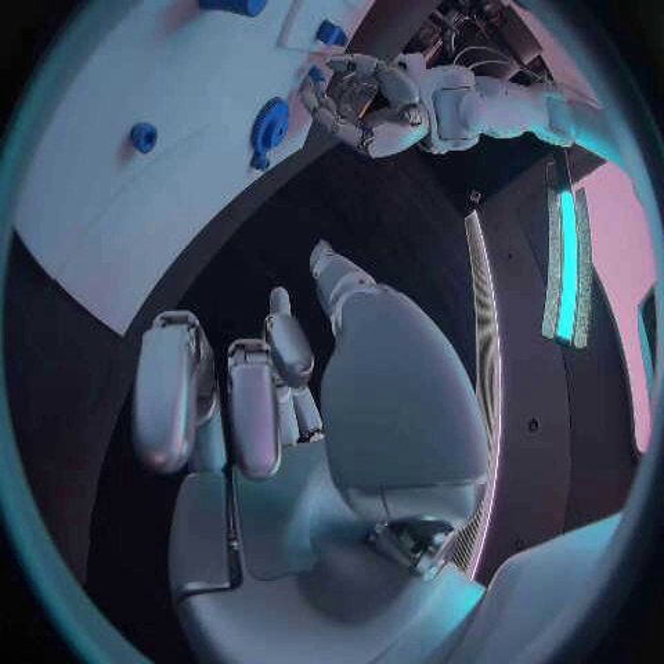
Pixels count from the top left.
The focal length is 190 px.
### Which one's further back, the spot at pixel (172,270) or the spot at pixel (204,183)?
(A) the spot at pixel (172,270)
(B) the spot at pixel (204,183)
(A)

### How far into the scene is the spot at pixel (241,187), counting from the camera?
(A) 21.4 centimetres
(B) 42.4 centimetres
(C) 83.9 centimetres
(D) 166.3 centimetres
(A)

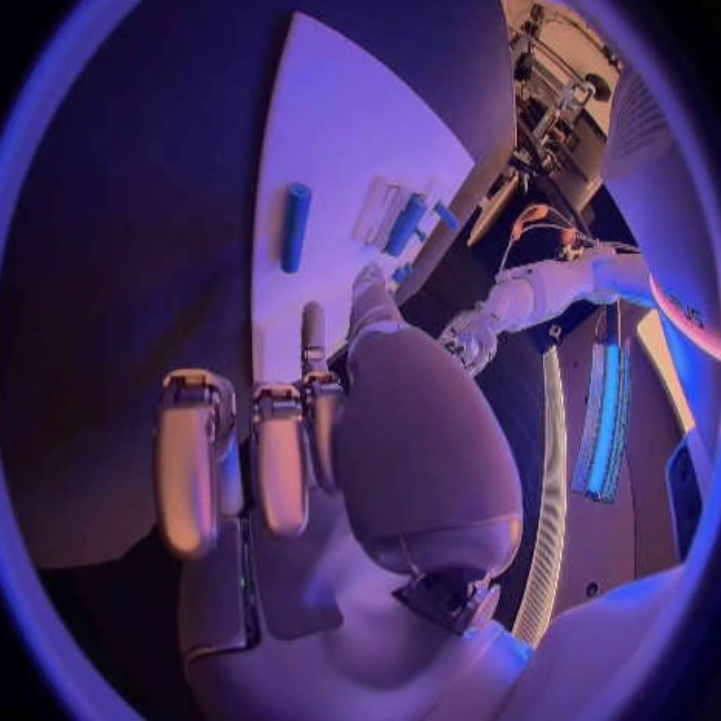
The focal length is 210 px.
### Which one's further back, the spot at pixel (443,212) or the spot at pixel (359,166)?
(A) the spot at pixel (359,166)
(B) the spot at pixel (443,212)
(B)

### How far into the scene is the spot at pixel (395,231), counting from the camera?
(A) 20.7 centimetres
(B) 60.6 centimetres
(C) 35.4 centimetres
(A)

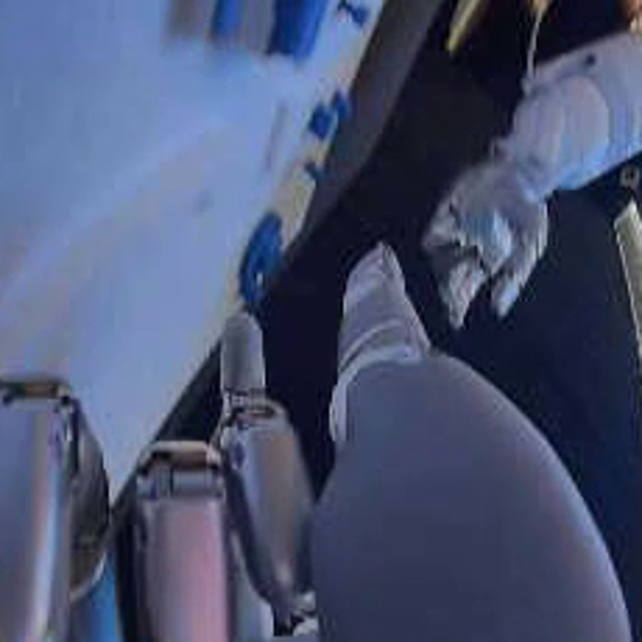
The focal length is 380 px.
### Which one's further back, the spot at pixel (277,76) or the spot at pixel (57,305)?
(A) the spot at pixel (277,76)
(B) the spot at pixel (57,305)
(A)

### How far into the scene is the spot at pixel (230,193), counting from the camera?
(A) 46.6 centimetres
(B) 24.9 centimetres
(B)

